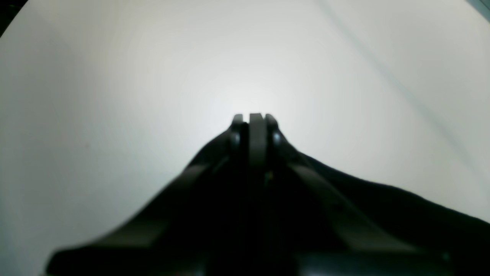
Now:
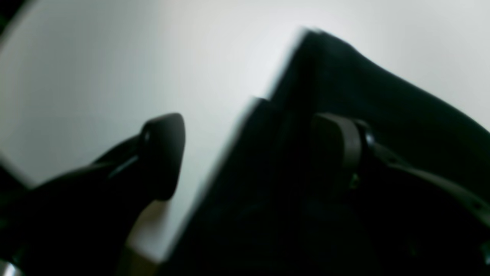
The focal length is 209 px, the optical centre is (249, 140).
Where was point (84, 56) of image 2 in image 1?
out of view
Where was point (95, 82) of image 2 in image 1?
out of view
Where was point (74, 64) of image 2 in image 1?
out of view
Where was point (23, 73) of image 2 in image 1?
out of view
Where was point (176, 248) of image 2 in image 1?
out of view
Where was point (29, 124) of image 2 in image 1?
out of view
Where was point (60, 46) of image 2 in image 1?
out of view
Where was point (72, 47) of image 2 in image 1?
out of view
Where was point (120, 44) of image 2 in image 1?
out of view
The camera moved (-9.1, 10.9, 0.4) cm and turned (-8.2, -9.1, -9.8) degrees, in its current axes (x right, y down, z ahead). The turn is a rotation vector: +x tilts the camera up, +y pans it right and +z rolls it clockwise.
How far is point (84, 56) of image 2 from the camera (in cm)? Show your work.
In image 1: out of view, so can't triangulate
Estimated depth ~ 17.0 cm
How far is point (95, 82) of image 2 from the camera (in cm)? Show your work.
In image 1: out of view, so can't triangulate
Estimated depth ~ 16.6 cm
